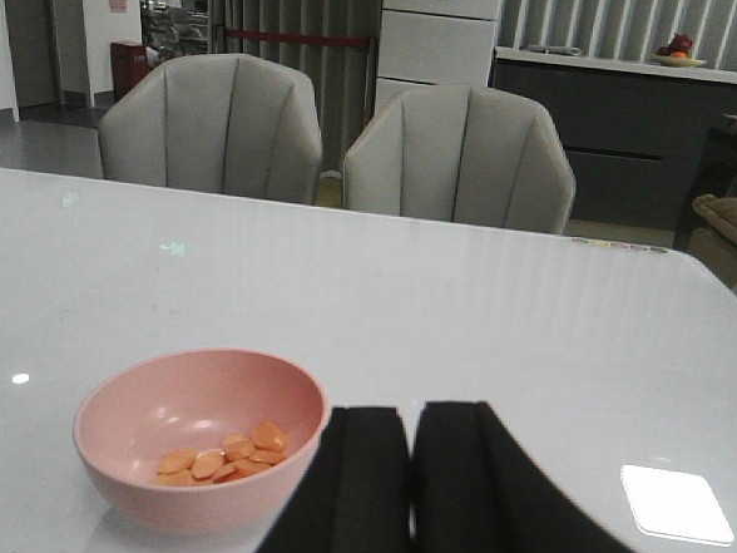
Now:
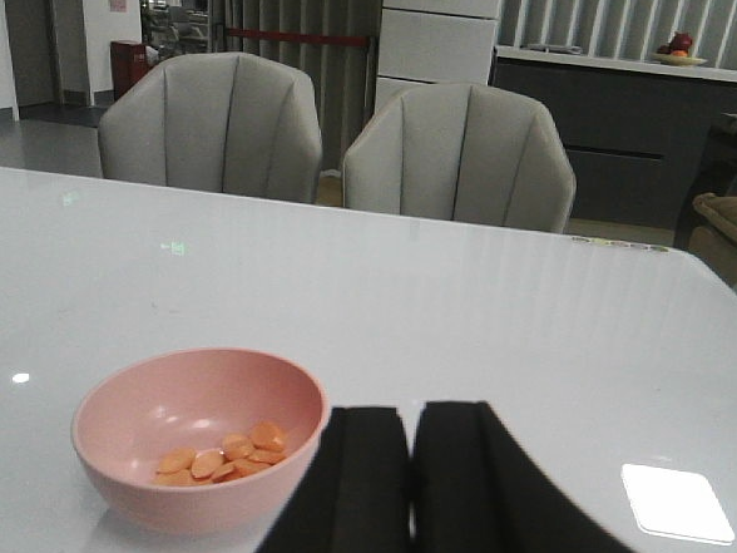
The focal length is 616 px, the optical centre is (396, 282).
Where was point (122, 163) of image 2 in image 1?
[122, 164]
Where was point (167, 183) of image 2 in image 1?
[167, 184]
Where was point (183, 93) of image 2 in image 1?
[183, 94]
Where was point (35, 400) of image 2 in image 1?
[36, 401]
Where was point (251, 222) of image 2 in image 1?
[251, 223]
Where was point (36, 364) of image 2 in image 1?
[37, 365]
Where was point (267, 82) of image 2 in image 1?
[267, 83]
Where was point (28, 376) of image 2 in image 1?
[28, 377]
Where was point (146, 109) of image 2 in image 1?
[146, 110]
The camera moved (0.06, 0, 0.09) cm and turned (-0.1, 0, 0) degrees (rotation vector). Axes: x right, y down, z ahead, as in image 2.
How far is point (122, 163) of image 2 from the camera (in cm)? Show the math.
Match in image 1: (122, 164)
Lens distortion: small
With the camera's turn undone = (122, 164) rotated by (0.1, 0, 0) degrees = (122, 163)
Disparity in x = 122 - 122 = 0 px, too small to triangulate
Depth ≈ 131.0 cm
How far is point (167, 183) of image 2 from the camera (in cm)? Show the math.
Match in image 1: (167, 184)
Lens distortion: small
With the camera's turn undone = (167, 184) rotated by (0.1, 0, 0) degrees = (167, 183)
Disparity in x = 167 - 167 = 0 px, too small to triangulate
Depth ≈ 138.3 cm
